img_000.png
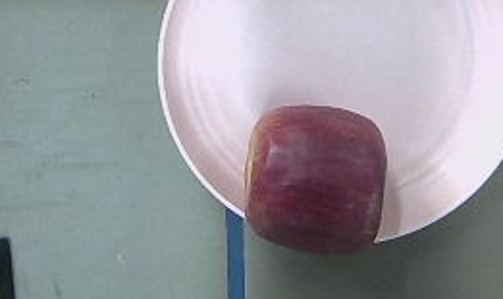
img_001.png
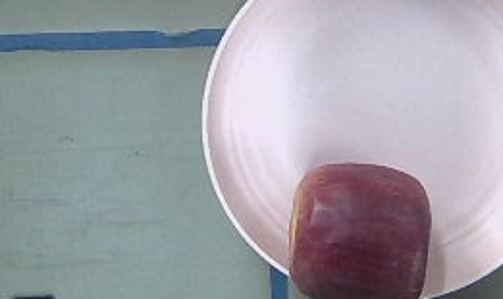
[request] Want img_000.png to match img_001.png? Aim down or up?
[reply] up
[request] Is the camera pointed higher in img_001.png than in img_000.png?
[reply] yes
